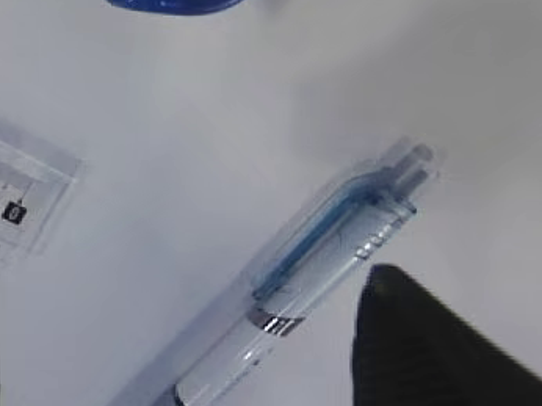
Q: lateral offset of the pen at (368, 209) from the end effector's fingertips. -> Roughly 5.4 centimetres right for the pen at (368, 209).
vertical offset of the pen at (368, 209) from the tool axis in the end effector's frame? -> The gripper should go 3.2 centimetres down.
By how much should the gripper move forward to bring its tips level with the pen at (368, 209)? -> About 7.8 centimetres along the axis.
